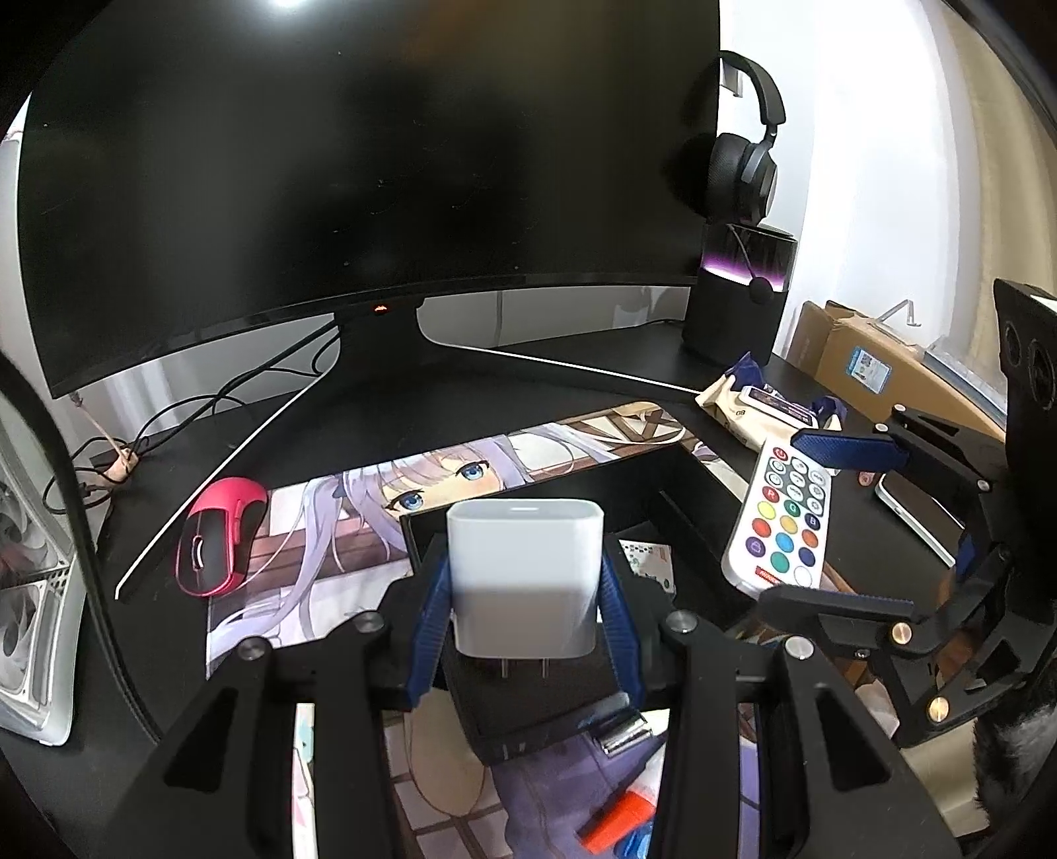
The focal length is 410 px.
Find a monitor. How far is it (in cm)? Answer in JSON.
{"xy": [370, 165], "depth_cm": 19.9}
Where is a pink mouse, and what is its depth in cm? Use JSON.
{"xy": [218, 544], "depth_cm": 20.8}
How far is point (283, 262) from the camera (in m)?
0.21
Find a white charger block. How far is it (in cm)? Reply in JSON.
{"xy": [524, 555], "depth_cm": 10.0}
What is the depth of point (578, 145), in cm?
24.4
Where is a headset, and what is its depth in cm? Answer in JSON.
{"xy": [746, 165], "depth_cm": 24.6}
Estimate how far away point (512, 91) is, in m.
0.20
